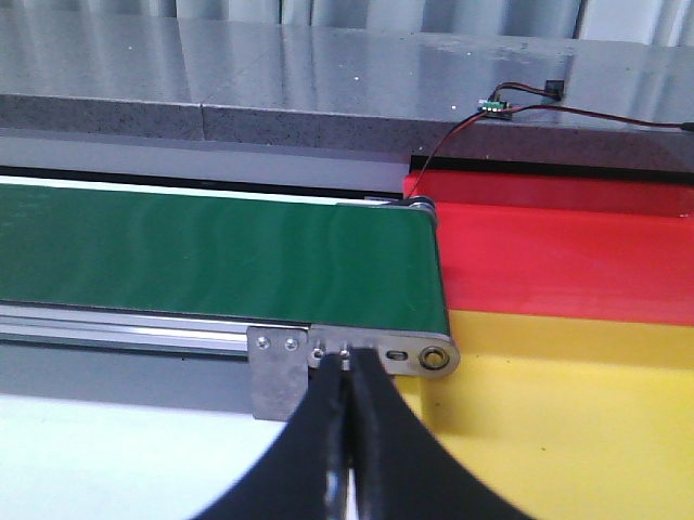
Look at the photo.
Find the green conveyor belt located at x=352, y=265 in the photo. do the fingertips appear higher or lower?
lower
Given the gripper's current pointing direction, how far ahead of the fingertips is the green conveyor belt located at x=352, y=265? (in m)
0.221
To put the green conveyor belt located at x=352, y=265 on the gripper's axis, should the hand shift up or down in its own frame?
down
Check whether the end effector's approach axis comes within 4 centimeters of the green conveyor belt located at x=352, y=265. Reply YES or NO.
NO
